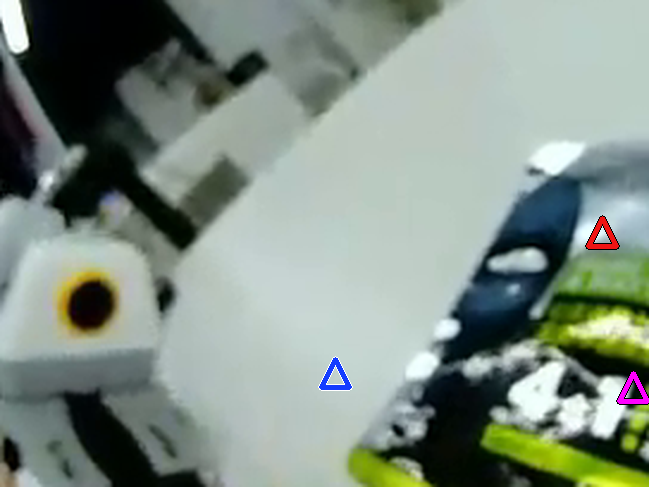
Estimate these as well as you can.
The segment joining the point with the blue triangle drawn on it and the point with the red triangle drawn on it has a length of 117 mm.
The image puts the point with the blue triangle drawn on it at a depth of 202 mm.
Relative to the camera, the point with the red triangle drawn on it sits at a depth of 151 mm.
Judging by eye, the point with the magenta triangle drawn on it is 104 mm from the camera.
